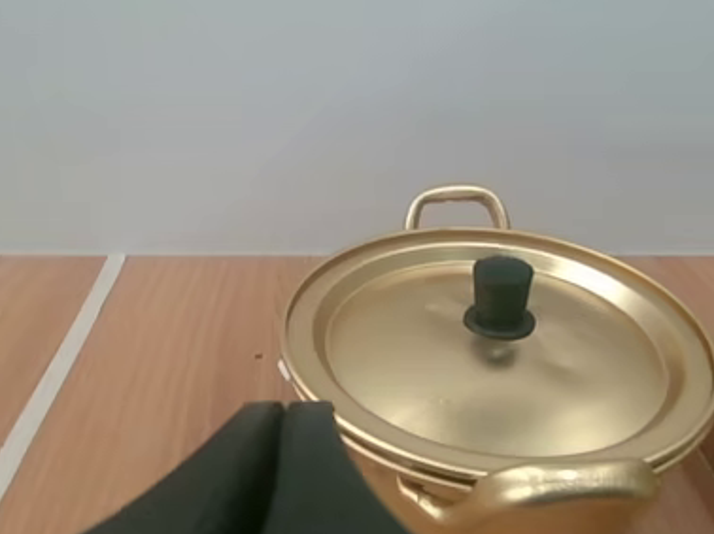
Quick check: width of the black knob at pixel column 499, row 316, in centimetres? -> Somewhere near 2.0 centimetres.
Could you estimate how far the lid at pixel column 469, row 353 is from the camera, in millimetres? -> About 278 millimetres from the camera.
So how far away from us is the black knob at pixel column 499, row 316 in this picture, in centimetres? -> 28.3 centimetres from the camera.
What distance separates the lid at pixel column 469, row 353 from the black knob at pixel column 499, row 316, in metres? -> Close to 0.019 metres.
